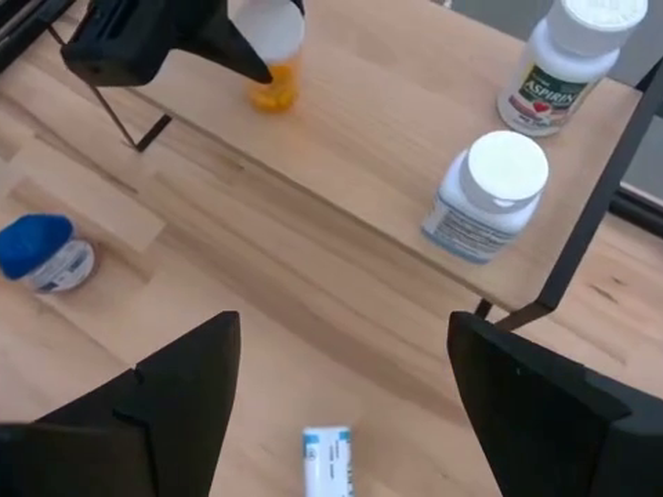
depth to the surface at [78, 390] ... 15.9 inches
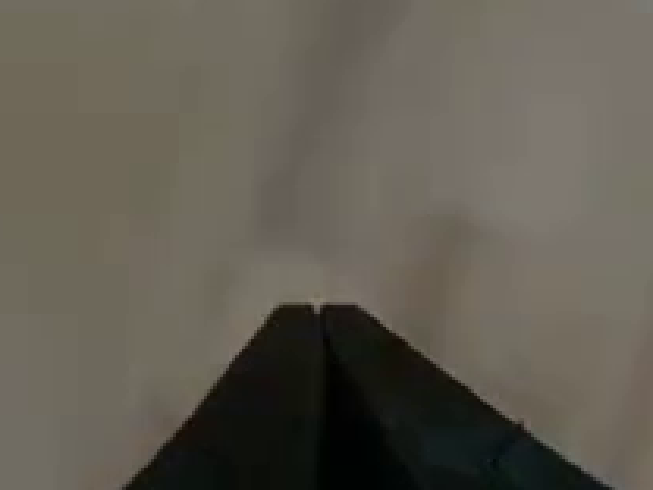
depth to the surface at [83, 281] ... 11.0 inches
